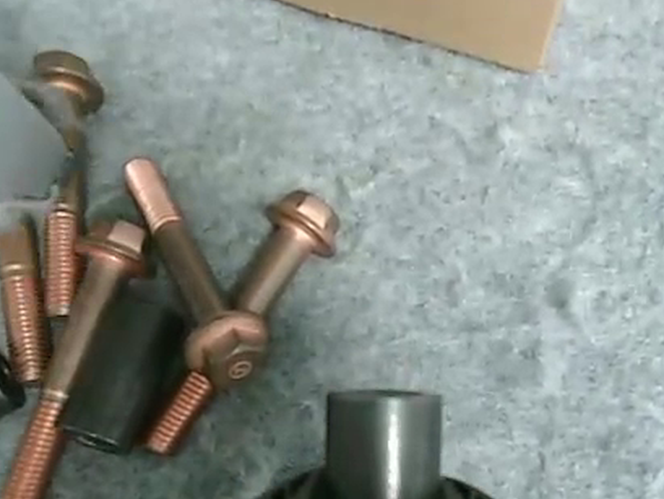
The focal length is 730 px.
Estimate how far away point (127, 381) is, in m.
0.172
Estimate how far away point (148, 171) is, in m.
0.196
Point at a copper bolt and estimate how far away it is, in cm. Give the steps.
Pixel: (17, 242)
Opposite edges: (13, 227), (33, 382)
Apparent size = √((33 − 13)² + (382 − 227)²) = 156 px
Real size ≈ 4.1 cm
Depth = focal length × real size ÷ apparent size = 730 × 4.1 ÷ 156 = 19.2 cm
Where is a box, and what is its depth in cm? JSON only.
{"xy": [492, 13], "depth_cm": 20.4}
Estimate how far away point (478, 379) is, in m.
0.187
